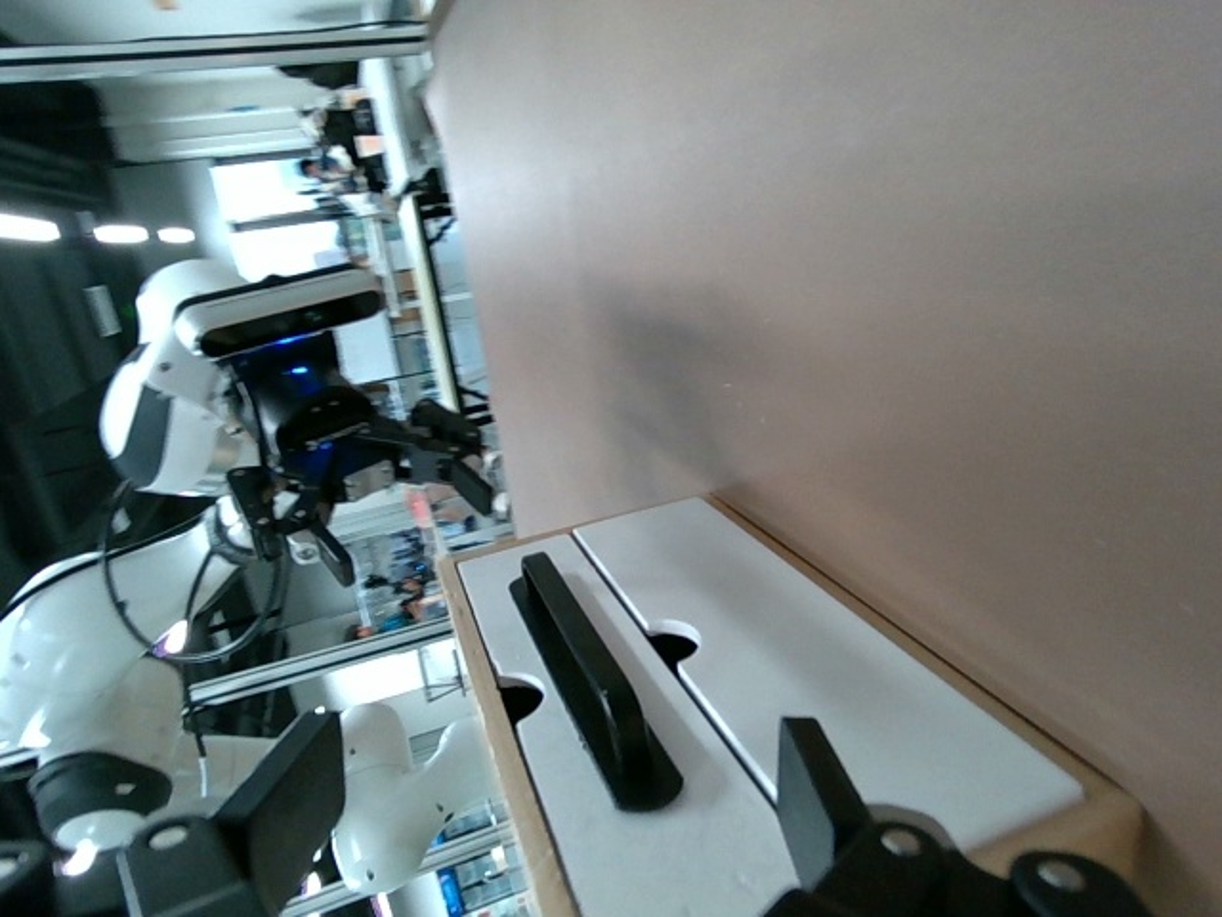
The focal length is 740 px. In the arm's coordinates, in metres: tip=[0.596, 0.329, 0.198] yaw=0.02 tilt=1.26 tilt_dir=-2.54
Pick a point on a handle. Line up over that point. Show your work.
Handle: at (594, 690)
Going straight down, the gripper lands at: (1157, 513)
Offset right in the picture: about -0.077 m
Offset up in the picture: about -0.106 m
Picture right, in the arm's axes = (cos(yaw), sin(yaw)) = (cos(0.02), sin(0.02)) = (1.000, 0.020)
Picture up, in the arm's axes = (-sin(yaw), cos(yaw)) = (-0.020, 1.000)
Move = offset right * picture right + offset up * picture up = -0.077 * (1.000, 0.020) + (-0.106) * (-0.020, 1.000) = (-0.075, -0.108) m
Goal = tip + move = (0.596, 0.329) + (-0.075, -0.108) = (0.521, 0.221) m
Distance to move = sqrt((-0.075)^2 + (-0.108)^2) = 0.131 m
Lined up before moving (within 0.02 m)? 0.131 >= 0.02, so no
